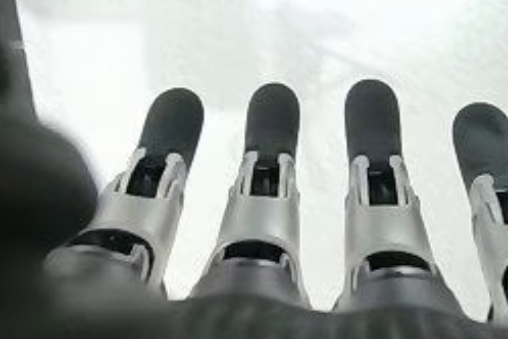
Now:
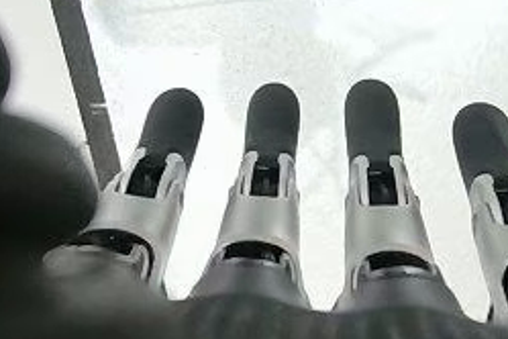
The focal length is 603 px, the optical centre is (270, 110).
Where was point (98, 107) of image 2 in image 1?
[18, 47]
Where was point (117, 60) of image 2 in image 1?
[37, 0]
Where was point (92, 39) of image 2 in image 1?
out of view
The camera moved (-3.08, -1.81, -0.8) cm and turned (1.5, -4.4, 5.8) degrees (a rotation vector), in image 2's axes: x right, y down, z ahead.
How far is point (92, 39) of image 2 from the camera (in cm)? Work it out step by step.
In image 1: out of view, so can't triangulate
Estimated depth ≈ 57.8 cm
